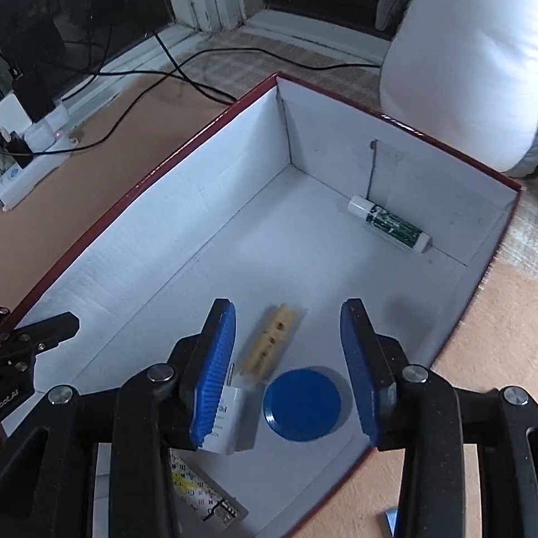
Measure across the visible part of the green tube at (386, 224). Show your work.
Real span: about 7.4 cm
Edges: (348, 202), (426, 247)
Apparent span = sqrt((426 - 348)^2 + (247 - 202)^2) = 90 px
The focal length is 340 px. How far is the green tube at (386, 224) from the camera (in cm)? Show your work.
Distance = focal length * real span / apparent span = 340 * 7.4 / 90 = 28.0 cm
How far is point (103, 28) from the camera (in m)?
0.43
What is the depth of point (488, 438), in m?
0.06
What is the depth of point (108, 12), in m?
0.41
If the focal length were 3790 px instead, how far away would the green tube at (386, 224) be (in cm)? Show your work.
Distance = focal length * real span / apparent span = 3790 * 7.4 / 90 = 311.6 cm
